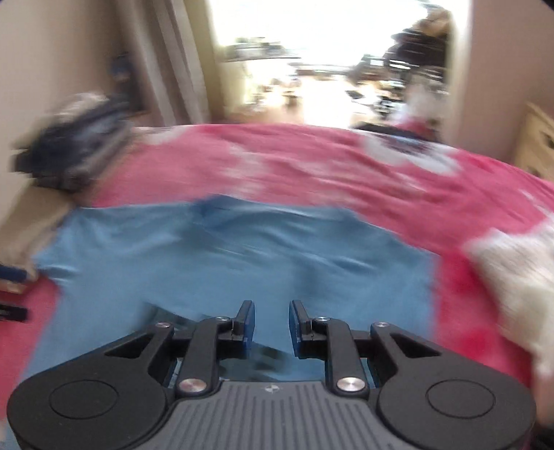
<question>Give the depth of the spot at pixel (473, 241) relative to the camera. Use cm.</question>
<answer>about 28.5 cm</answer>
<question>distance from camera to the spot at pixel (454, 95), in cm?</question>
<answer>about 110.7 cm</answer>
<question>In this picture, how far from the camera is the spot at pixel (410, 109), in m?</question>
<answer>about 1.413 m</answer>
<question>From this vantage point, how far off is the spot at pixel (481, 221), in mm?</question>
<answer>about 330 mm</answer>
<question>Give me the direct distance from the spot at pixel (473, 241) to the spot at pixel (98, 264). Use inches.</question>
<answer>about 20.3 in</answer>
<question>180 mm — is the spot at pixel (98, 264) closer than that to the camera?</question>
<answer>nope</answer>
